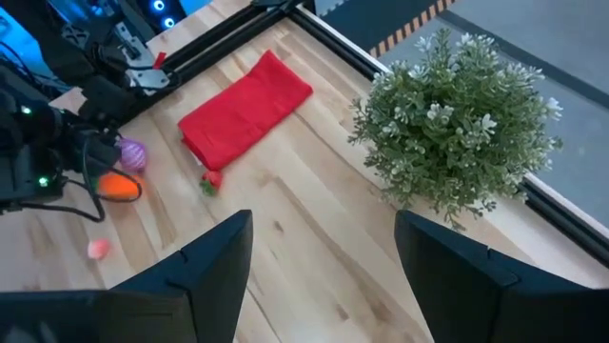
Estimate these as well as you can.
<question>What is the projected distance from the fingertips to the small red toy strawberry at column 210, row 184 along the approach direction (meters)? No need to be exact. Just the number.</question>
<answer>0.35</answer>
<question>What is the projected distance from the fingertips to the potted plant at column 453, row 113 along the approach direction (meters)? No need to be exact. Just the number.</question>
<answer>0.18</answer>
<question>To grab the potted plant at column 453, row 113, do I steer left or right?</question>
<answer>right</answer>
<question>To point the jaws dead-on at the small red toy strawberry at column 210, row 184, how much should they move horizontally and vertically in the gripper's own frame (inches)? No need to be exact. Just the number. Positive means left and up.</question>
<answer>(+6, -5)</answer>
